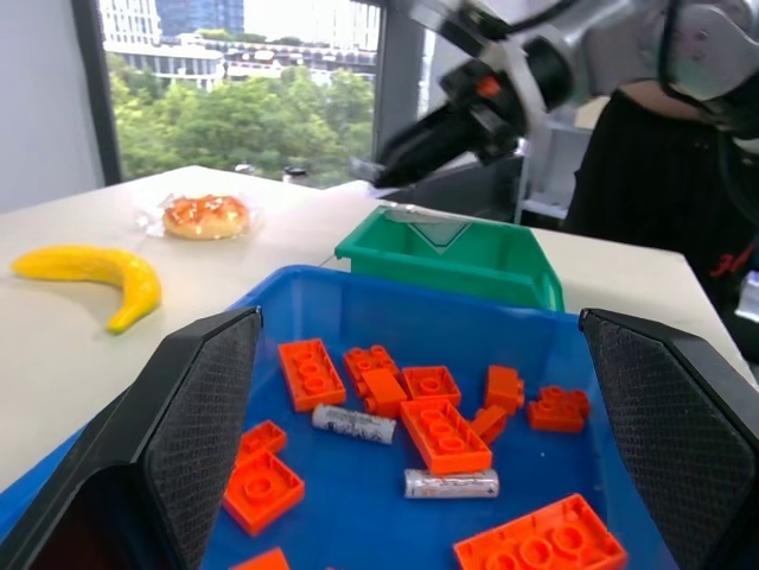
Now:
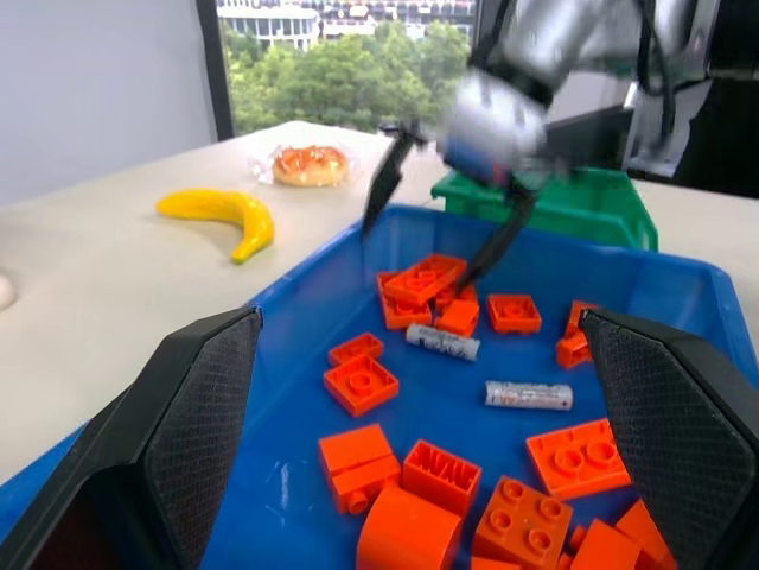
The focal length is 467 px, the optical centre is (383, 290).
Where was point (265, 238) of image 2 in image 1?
[149, 302]
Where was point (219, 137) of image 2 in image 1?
[106, 180]
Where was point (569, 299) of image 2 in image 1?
[486, 365]
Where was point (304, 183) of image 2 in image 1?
[199, 236]
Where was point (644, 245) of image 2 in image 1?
[551, 303]
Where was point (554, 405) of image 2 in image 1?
[480, 493]
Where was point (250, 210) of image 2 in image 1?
[132, 270]
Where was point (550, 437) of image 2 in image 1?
[480, 540]
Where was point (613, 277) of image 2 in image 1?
[528, 340]
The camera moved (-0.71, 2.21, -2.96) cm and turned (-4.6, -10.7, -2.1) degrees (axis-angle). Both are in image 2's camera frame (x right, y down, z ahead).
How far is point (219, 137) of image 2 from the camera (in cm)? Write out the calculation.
In image 1: (106, 180)
Lens distortion: small
With the camera's turn undone = (106, 180) rotated by (4.6, 10.7, 2.1) degrees = (213, 143)
Parallax in x = 213 - 219 = -6 px, too small to triangulate
Depth by eye ≈ 91.4 cm
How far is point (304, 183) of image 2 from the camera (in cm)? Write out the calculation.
In image 1: (199, 236)
Lens distortion: small
With the camera's turn undone = (199, 236) rotated by (4.6, 10.7, 2.1) degrees = (295, 196)
Parallax in y = 196 - 183 = 13 px
Pixels from centre = 196 - 290 = -94 px
Depth = (focal length × move down - pixels from centre × move ahead) / parallax = (467 × 2.21 - (-94) × (-2.96)) / 13 = (1032.07 - 278.24) / 13 = 753.83 / 13 = 58.0 cm
